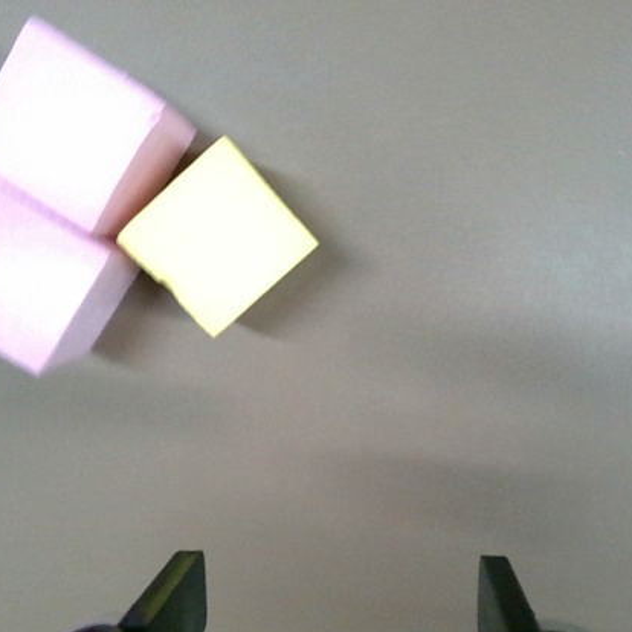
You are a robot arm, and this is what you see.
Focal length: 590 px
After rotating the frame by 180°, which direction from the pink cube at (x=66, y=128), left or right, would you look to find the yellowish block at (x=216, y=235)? Left
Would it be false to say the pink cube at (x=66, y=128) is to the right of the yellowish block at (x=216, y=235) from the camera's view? Yes
